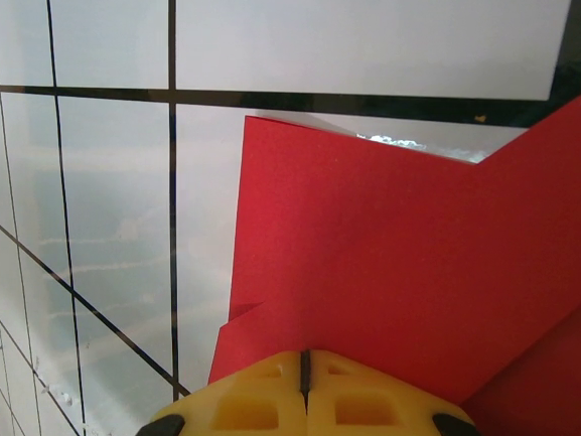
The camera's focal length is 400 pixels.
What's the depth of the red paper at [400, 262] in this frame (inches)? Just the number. 2.8
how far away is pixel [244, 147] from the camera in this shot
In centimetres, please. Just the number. 9.8
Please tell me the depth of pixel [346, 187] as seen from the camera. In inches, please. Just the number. 3.1
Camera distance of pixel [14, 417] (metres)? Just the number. 0.383
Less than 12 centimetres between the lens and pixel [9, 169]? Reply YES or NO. NO
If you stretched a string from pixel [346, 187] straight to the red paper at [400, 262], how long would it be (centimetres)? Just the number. 1.8
